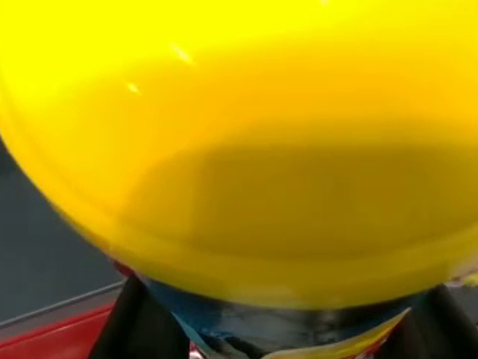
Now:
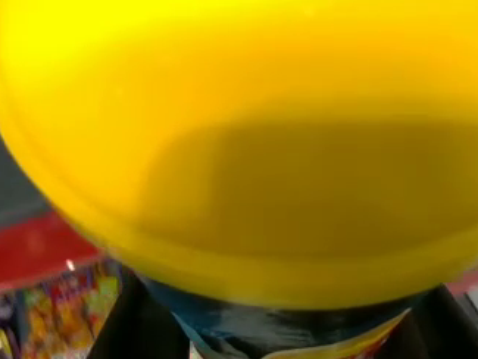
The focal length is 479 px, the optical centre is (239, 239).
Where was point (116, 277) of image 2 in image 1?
hidden
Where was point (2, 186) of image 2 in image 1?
[8, 289]
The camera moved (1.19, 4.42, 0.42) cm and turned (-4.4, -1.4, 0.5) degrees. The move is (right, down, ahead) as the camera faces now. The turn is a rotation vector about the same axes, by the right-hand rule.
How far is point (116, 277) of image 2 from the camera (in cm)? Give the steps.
In image 1: hidden, so can't triangulate
Depth by eye ≈ 70.2 cm
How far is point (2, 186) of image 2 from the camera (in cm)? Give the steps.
In image 1: (8, 289)
Lens distortion: small
Without the rotation = (8, 289) rotated by (4.4, 1.4, -0.5) degrees = (24, 254)
Shift in y = 254 - 186 = 68 px
Pixels from centre = 254 - 239 = 15 px
Depth = (focal length × move down - pixels from centre × move ahead) / shift = (479 × 4.42 - 15 × 0.42) / 68 = (2117.18 - 6.3) / 68 = 2110.88 / 68 = 31.0 cm
